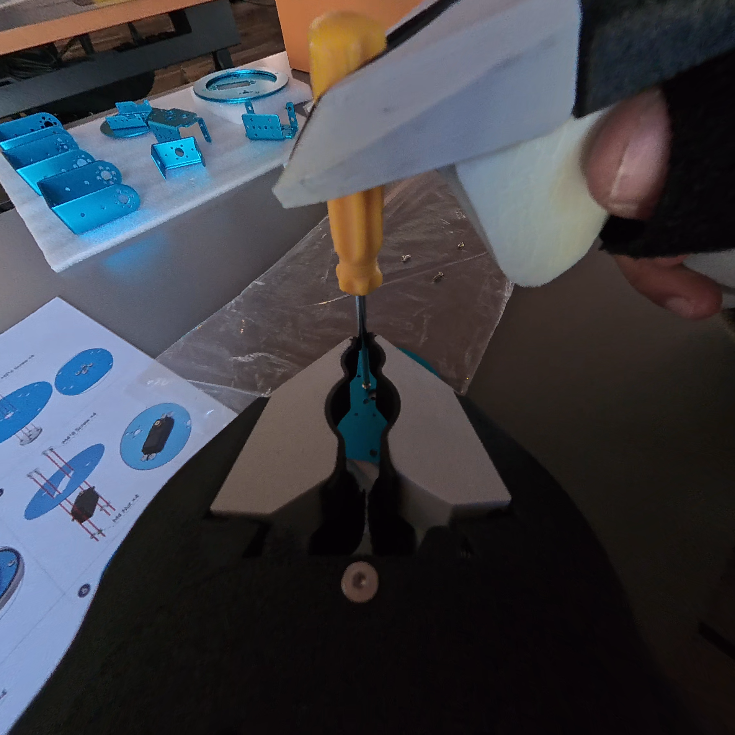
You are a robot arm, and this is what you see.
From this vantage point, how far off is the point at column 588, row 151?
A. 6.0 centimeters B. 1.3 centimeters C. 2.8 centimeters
A. 6.0 centimeters
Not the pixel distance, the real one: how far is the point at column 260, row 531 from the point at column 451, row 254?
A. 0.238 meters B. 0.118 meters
A. 0.238 meters
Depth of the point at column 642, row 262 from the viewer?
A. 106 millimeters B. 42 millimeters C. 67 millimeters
A. 106 millimeters
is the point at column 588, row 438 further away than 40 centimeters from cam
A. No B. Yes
A. No
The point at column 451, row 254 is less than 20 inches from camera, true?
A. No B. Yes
B. Yes
